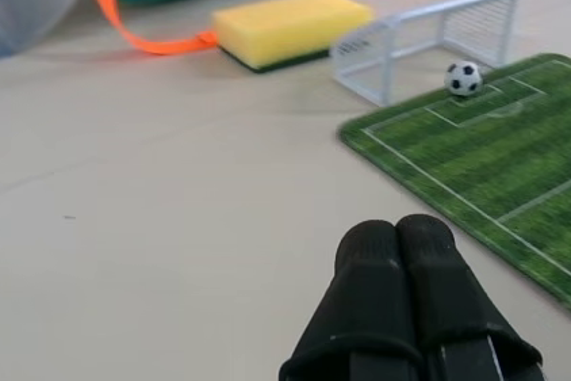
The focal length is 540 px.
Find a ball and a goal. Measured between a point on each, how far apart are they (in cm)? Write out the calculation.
Ball: pixel (462, 76), depth ≈ 33.2 cm
Goal: pixel (429, 38), depth ≈ 40.1 cm
Difference in the image plane ≈ 4.8 cm
Depth difference = 40.1 - 33.2 = 6.9 cm
Total distance = sqrt(difference in the image plane^2 + depth difference^2) = sqrt(4.8^2 + 6.9^2) = 8.4 cm
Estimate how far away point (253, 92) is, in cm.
34.9
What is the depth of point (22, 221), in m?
0.249
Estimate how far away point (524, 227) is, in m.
0.233
